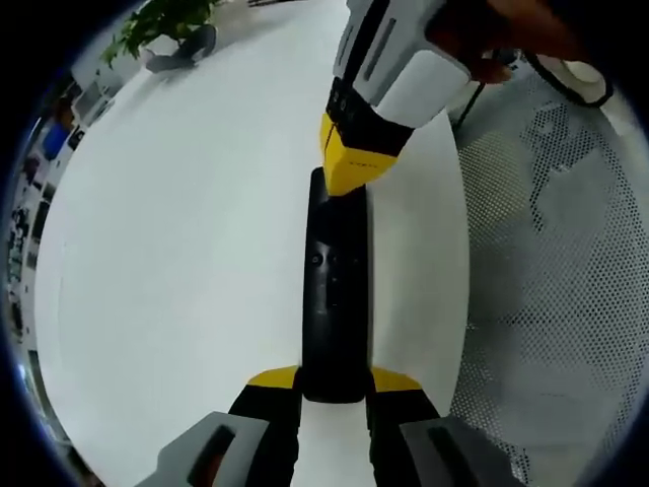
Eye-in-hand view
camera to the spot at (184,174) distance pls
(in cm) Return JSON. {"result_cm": 16}
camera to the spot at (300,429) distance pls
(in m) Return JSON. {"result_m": 0.11}
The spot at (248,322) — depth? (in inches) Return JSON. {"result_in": 5}
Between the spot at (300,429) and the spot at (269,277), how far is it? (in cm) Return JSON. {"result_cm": 11}
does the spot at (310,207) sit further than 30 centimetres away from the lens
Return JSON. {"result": false}
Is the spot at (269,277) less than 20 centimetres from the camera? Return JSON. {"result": true}
